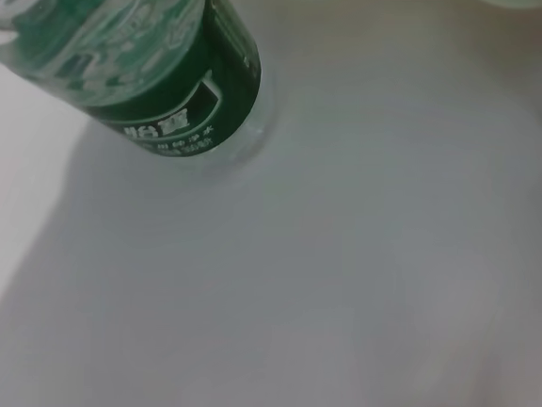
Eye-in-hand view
Question: Point to a bottle.
Answer: (174,73)

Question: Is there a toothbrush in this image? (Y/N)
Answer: N.

Question: what is distance of point (509,209) to the camera
Measure in inches. Round it. Use a full sentence.
Answer: Point (509,209) appears at a camera distance of 8 inches.

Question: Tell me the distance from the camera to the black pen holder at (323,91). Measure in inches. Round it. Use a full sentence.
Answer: I'd need a view that shows the black pen holder, and this one doesn't.

